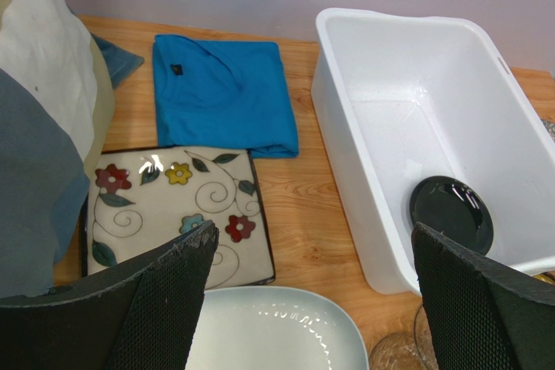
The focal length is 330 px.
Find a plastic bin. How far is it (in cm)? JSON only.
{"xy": [427, 114], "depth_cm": 65.4}
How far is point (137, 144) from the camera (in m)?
0.476
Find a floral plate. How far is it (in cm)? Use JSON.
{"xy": [163, 188], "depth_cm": 45.1}
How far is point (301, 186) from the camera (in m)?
0.513
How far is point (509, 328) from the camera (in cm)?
7.4
